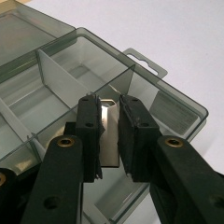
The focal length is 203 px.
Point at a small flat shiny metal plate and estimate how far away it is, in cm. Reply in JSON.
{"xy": [108, 135], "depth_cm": 9.5}
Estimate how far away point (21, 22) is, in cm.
24.3
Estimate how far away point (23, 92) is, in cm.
18.5
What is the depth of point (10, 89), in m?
0.177
